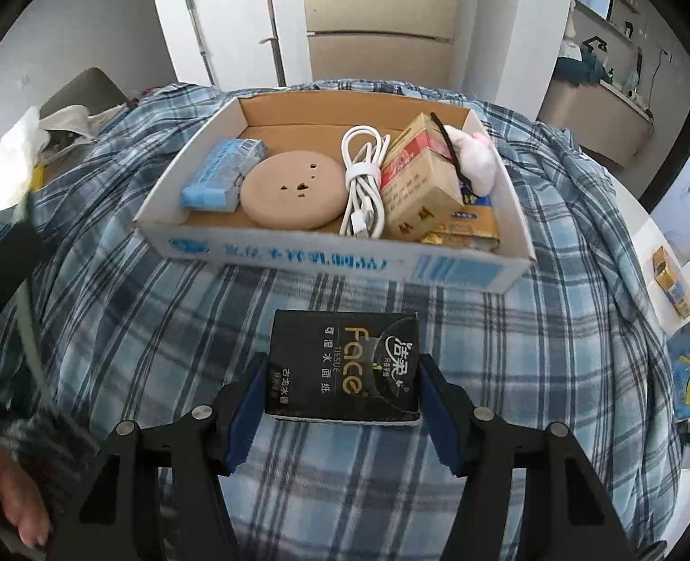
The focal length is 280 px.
How much farther than point (x=368, y=481) is point (x=211, y=174) from the camera? Answer in centimetres. Tell me briefly.
In this image, point (x=211, y=174) is behind point (x=368, y=481) by roughly 7.1 centimeters.
Which is the more distant of point (x=193, y=310) and point (x=110, y=204)? Tell me briefly.
Ranking point (x=193, y=310) and point (x=110, y=204) by depth, the farther comes out as point (x=110, y=204).
I'd like the distance from the camera to point (x=298, y=148). Answer in centimetres. Tell me briefly.
In camera coordinates, point (x=298, y=148) has a depth of 23.2 centimeters.
